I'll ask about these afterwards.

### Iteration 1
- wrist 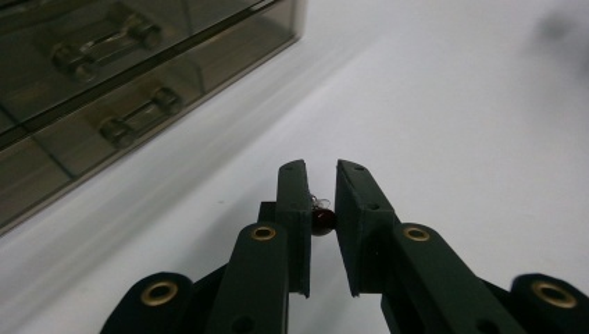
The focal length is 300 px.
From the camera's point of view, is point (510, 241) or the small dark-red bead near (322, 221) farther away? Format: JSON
{"value": "point (510, 241)"}
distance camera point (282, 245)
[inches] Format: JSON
{"value_in": 2.6}
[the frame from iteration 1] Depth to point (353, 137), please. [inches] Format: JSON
{"value_in": 6.5}
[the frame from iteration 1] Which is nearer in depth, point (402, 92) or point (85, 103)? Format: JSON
{"value": "point (85, 103)"}

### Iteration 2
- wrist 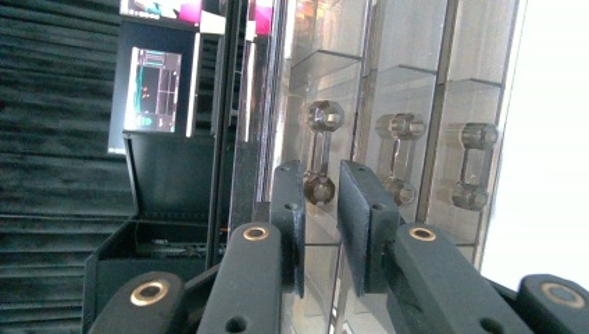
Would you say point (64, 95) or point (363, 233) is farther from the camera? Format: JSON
{"value": "point (64, 95)"}
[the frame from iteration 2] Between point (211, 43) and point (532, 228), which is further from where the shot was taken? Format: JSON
{"value": "point (211, 43)"}
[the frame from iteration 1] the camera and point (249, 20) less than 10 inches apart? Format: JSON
{"value": true}

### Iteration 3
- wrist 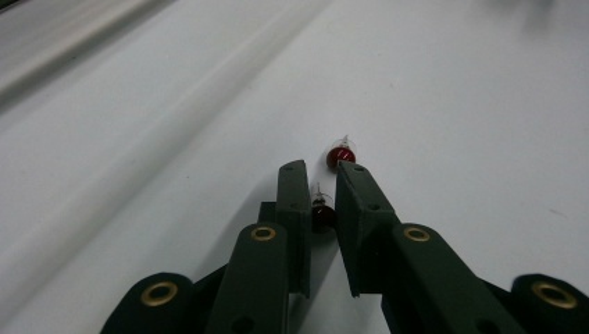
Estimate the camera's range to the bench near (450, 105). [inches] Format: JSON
{"value_in": 5.9}
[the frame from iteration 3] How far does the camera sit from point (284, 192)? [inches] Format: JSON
{"value_in": 3.3}
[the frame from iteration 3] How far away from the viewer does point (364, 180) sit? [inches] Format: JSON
{"value_in": 3.4}
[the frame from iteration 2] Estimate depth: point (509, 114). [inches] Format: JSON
{"value_in": 5.2}
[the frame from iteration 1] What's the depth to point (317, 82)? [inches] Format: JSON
{"value_in": 7.2}
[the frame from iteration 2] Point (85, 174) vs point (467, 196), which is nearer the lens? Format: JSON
{"value": "point (467, 196)"}
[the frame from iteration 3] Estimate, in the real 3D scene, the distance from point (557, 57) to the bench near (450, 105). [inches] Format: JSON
{"value_in": 3.5}
